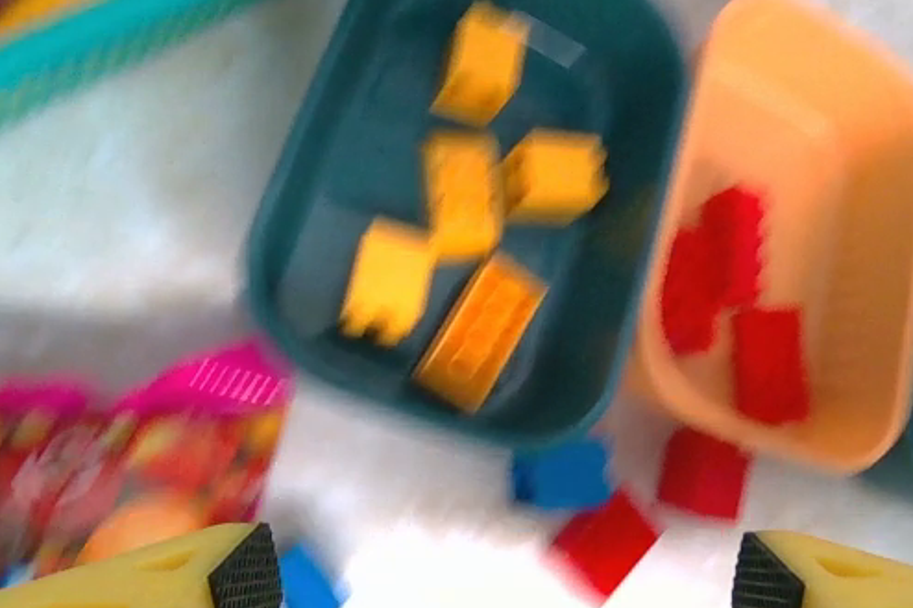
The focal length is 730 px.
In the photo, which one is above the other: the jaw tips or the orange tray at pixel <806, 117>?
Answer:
The orange tray at pixel <806, 117> appears above the jaw tips in the photo.
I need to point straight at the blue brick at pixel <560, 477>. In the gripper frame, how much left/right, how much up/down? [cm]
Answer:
Move the gripper 2.5 centimeters to the right and 14.9 centimeters down.
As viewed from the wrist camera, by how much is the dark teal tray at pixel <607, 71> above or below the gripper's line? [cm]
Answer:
It's 0.9 centimeters up.
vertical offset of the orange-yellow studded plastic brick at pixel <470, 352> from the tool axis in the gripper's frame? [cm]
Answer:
The gripper should go 9.7 centimeters down.
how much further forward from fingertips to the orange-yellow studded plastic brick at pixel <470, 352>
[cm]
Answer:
Approximately 22.1 centimeters.
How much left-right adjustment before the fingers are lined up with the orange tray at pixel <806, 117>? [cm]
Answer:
My estimate is 19.3 centimeters to the right.
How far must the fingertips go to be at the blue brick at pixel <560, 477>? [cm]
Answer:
I'd put it at 24.7 centimeters.
